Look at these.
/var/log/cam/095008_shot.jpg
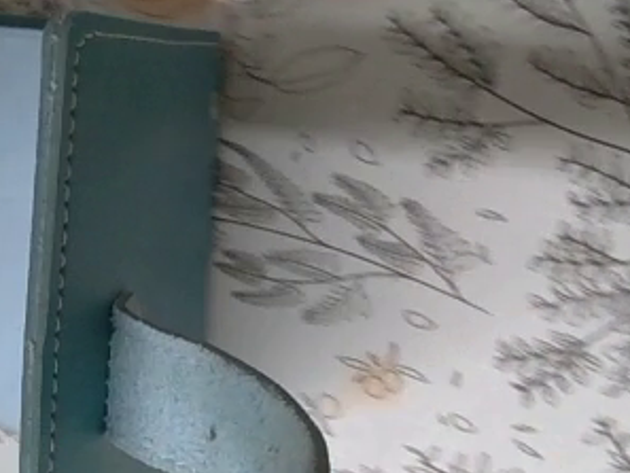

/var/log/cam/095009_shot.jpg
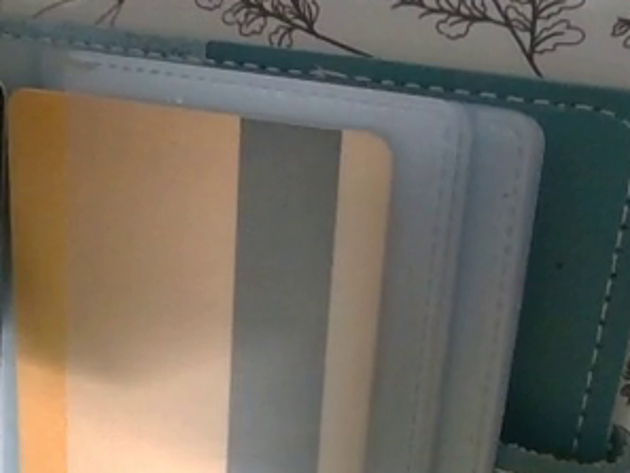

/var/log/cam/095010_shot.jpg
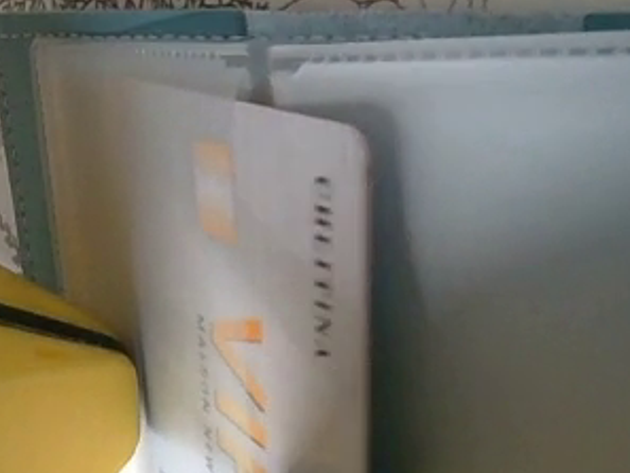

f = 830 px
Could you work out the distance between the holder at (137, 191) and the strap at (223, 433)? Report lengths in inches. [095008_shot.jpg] 2.0 inches
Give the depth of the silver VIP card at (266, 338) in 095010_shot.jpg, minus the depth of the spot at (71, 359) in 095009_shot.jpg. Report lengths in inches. -0.9 inches
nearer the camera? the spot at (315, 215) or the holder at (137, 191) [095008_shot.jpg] the holder at (137, 191)
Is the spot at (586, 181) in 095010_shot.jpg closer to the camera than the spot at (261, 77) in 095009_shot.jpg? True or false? true
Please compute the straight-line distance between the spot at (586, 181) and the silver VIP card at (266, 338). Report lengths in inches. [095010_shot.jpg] 1.6 inches
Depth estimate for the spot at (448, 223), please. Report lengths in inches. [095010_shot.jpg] 3.1 inches
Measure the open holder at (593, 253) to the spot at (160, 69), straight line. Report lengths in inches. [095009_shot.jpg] 2.2 inches
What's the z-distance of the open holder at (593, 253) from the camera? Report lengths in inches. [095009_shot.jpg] 3.8 inches
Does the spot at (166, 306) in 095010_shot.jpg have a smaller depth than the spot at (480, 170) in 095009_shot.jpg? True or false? false
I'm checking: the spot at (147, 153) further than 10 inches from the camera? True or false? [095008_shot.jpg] false
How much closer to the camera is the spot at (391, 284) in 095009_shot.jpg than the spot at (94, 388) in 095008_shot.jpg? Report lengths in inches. 1.6 inches
